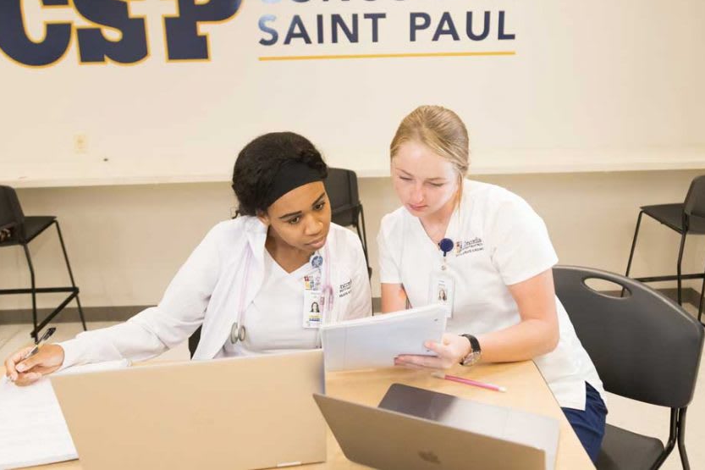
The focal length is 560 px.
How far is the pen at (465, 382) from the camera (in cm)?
122.8
